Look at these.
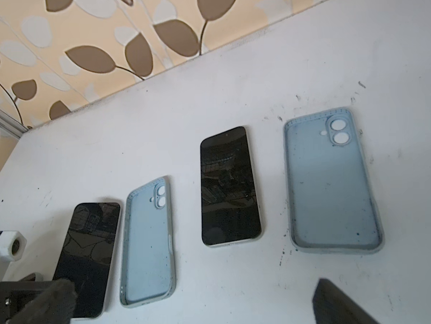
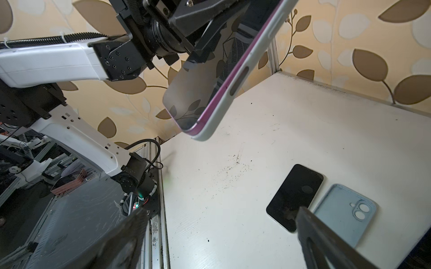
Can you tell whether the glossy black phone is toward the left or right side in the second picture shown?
Right.
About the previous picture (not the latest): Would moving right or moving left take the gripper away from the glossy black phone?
Right.
